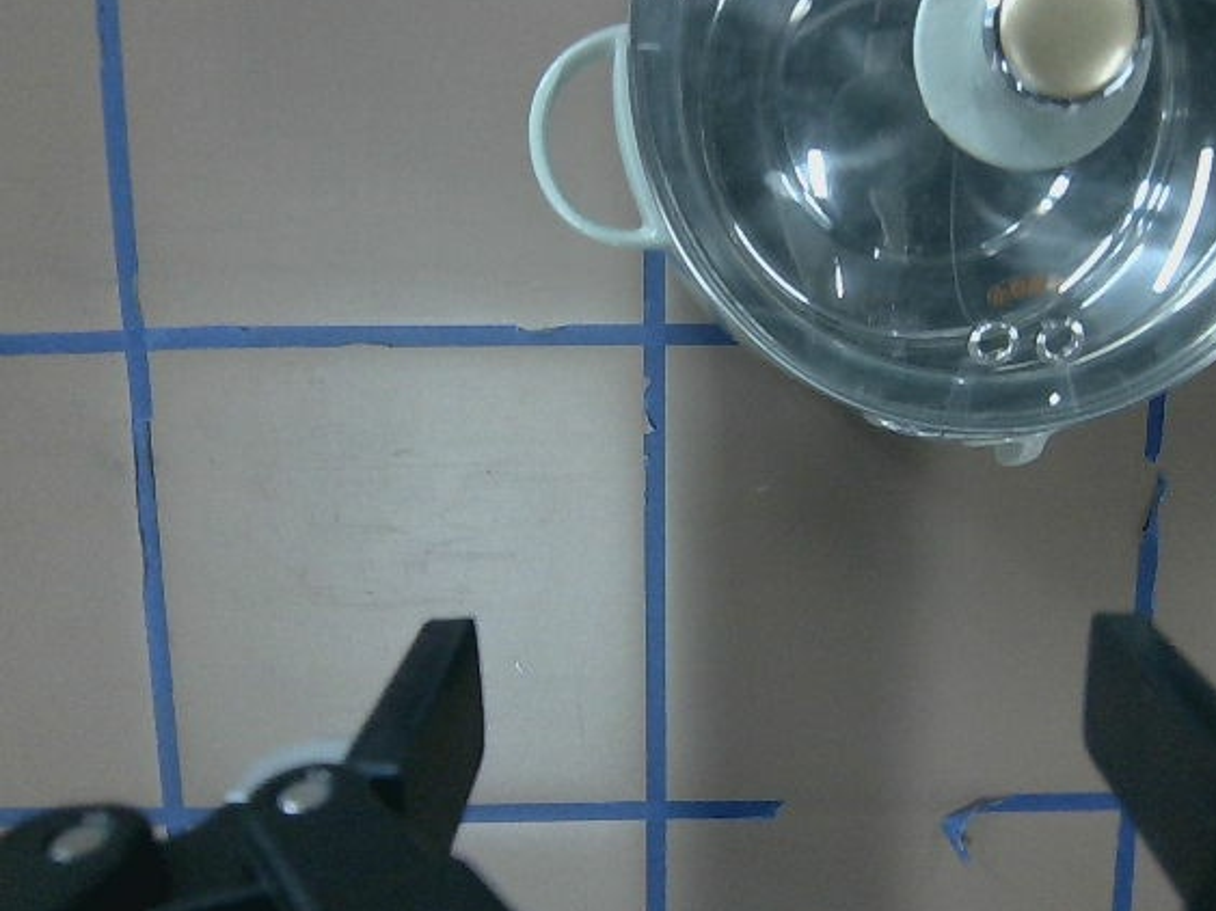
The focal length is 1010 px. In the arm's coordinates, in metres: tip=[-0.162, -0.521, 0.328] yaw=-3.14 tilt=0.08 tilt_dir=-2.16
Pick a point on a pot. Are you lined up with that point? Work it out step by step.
Pot: pixel (990, 152)
Going straight down, the gripper lands at: (721, 388)
Offset right in the image ≈ 0.072 m
Offset up in the image ≈ 0.088 m
Image right, in the arm's axes = (cos(yaw), sin(yaw)) = (cos(-3.14), sin(-3.14)) = (-1.000, -0.002)
Image up, in the arm's axes = (-sin(yaw), cos(yaw)) = (0.002, -1.000)
Move = offset right × image right + offset up × image up = 0.072 × (-1.000, -0.002) + 0.088 × (0.002, -1.000) = (-0.072, -0.088) m
Goal = tip + move = (-0.162, -0.521) + (-0.072, -0.088) = (-0.234, -0.609) m
Length of the move = √((-0.072)² + (-0.088)²) = 0.114 m
Lined up (within 0.02 m)? 0.114 ≥ 0.02, so no
